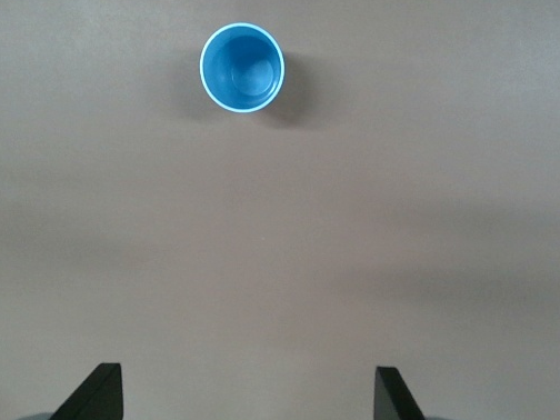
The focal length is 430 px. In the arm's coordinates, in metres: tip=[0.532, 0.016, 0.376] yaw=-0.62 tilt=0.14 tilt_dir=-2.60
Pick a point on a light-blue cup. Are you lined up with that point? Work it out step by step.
Light-blue cup: at (241, 66)
Spot straight below the gripper: (286, 191)
Gap right in the image ≈ -0.049 m
Gap up in the image ≈ 0.147 m
Image right, in the arm's axes = (cos(yaw), sin(yaw)) = (cos(-0.62), sin(-0.62)) = (0.814, -0.581)
Image up, in the arm's axes = (-sin(yaw), cos(yaw)) = (0.581, 0.814)
Move = gap right × image right + gap up × image up = -0.049 × (0.814, -0.581) + 0.147 × (0.581, 0.814) = (0.046, 0.148) m
New position = tip + move = (0.532, 0.016) + (0.046, 0.148) = (0.578, 0.164) m
Length of the move = √(0.046² + 0.148²) = 0.155 m
Lined up (within 0.02 m)? 0.155 ≥ 0.02, so no
